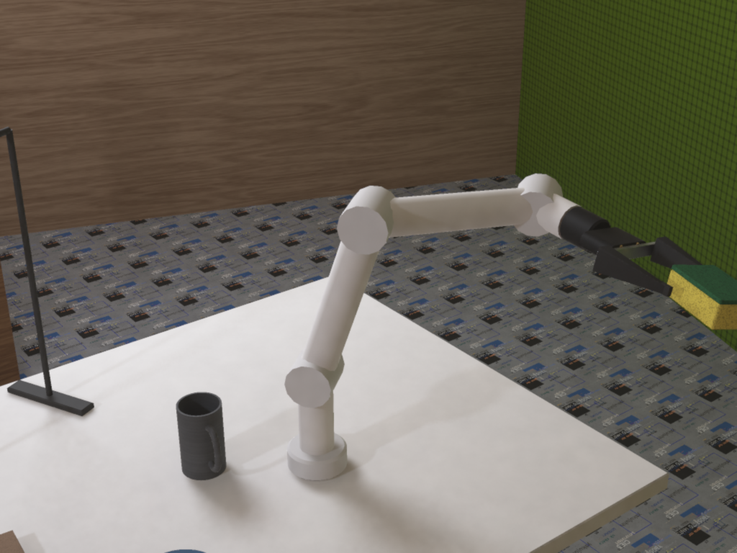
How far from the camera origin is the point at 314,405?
1.549 metres

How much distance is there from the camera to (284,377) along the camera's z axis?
1865 millimetres

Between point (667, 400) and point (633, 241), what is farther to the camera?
point (667, 400)

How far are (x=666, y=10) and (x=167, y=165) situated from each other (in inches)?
86.91

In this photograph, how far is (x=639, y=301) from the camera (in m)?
4.152

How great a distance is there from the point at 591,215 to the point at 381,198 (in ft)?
0.966

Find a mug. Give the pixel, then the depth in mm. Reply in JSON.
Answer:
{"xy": [201, 435], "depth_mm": 1571}

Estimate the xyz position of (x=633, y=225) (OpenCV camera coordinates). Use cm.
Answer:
(106.6, -20.4, 435.8)

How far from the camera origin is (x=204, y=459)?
159.0 centimetres

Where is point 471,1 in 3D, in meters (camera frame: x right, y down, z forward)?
(0.469, -1.246, 4.921)

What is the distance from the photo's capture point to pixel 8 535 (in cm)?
146.2

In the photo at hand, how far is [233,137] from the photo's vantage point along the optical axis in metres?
4.843

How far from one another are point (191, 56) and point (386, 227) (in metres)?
3.438

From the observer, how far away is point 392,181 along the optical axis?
518.4 centimetres

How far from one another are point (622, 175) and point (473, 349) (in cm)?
109.3

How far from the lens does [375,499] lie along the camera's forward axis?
1565 mm

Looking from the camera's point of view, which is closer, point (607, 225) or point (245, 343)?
point (607, 225)

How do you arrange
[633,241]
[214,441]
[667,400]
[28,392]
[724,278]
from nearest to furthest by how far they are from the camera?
[724,278], [633,241], [214,441], [28,392], [667,400]
